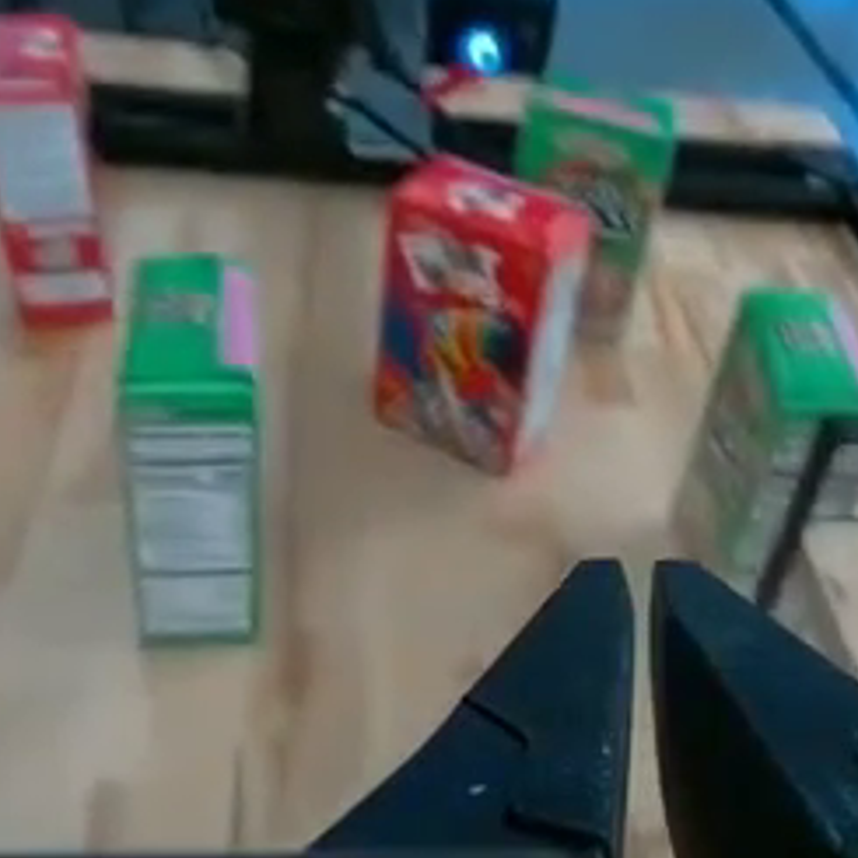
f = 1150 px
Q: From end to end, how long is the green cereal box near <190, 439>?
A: Approx. 13.4 centimeters.
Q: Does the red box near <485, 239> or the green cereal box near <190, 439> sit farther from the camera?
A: The red box.
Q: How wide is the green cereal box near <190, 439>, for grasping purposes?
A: Approx. 4.1 centimeters.
